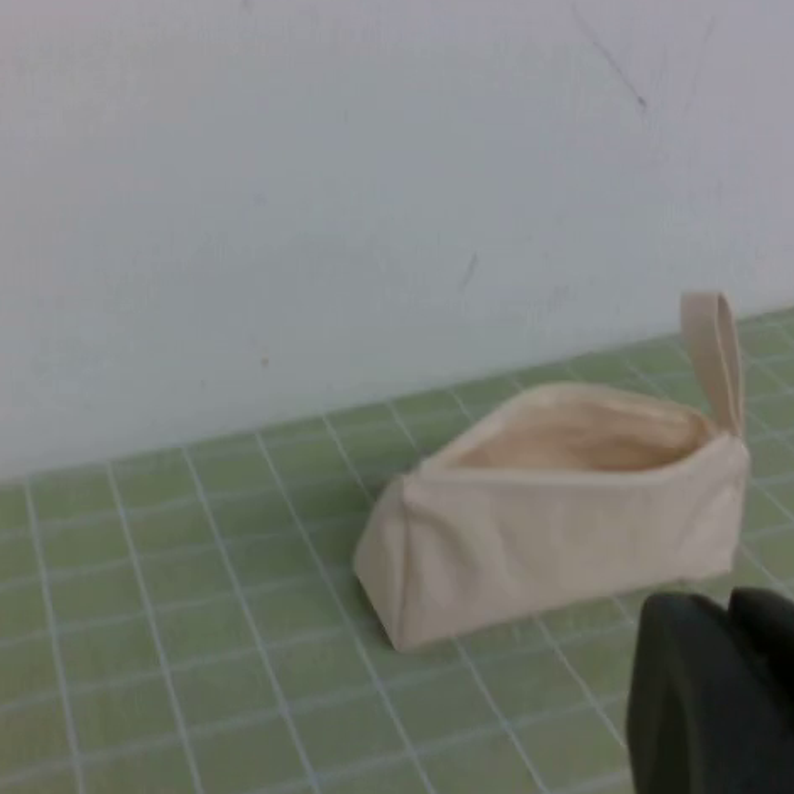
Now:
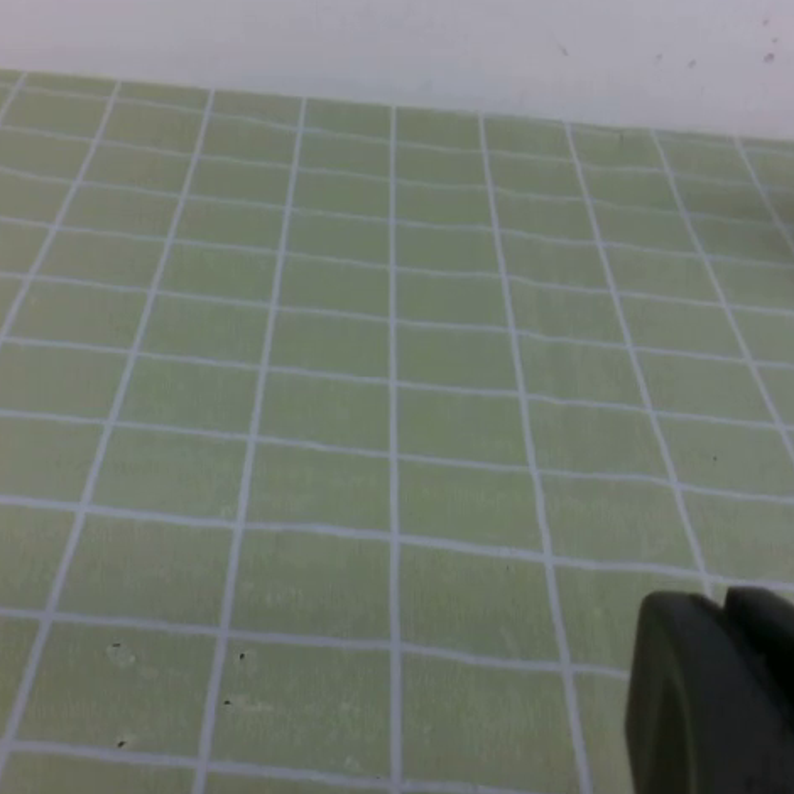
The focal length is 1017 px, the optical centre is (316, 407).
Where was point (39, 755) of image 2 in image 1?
out of view
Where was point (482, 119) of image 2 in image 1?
[28, 486]
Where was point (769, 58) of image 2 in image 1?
[262, 363]
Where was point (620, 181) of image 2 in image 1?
[162, 522]
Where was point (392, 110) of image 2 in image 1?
out of view
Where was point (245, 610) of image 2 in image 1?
out of view
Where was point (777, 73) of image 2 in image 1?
[273, 371]
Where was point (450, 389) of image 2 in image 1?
out of view
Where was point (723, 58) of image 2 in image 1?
[225, 373]
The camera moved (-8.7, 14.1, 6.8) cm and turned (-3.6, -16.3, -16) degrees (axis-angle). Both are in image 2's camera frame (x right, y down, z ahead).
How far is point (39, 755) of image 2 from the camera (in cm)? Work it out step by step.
Match in image 1: out of view, so can't triangulate
Depth ~ 24.8 cm
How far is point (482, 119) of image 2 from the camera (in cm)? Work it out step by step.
Match in image 1: (28, 486)
Lens distortion: small
Corrected for the turn = (28, 486) rotated by (3.6, 16.3, 16) degrees = (320, 381)
Parallax in y = 381 - 119 = 262 px
Pixels from centre = 381 - 407 = -26 px
Depth = (focal length * move down - pixels from centre * move ahead) / parallax = (1017 * 14.1 - (-26) * 6.8) / 262 = (14339.7 - (-176.8)) / 262 = 14516.5 / 262 = 55.4 cm
